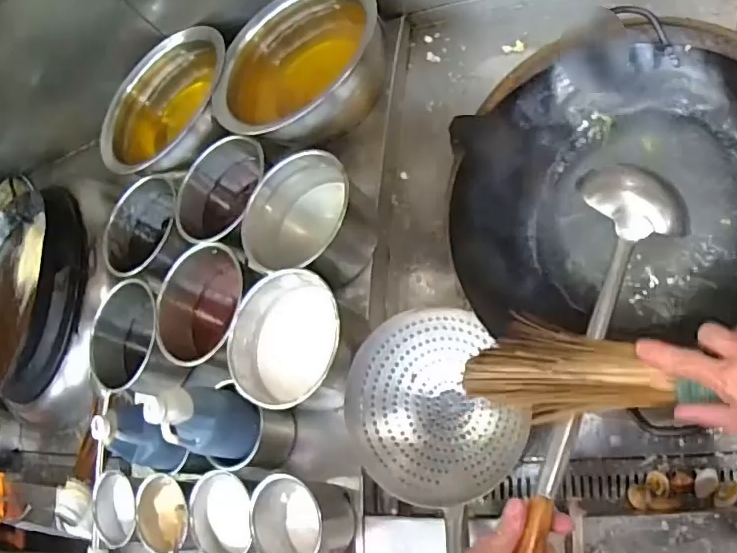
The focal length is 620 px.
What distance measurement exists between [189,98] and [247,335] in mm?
502

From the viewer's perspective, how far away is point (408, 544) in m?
0.777

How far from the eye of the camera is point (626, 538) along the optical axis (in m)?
0.595

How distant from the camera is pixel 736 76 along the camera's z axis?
0.625 metres

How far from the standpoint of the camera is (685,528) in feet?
1.872

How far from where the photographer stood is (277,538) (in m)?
0.771

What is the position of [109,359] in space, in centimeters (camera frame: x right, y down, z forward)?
(-46.4, 12.3, 101.3)

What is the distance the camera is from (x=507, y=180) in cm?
69.6

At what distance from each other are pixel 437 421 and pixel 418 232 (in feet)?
0.972

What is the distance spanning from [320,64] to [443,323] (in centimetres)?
47.9

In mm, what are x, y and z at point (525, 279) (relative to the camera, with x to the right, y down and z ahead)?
(172, 3, 665)

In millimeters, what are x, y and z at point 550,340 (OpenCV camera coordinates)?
(165, 58, 541)

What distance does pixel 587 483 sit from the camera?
70.6 centimetres

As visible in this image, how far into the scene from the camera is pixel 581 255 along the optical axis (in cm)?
69.5

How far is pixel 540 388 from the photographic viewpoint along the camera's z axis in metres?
0.533
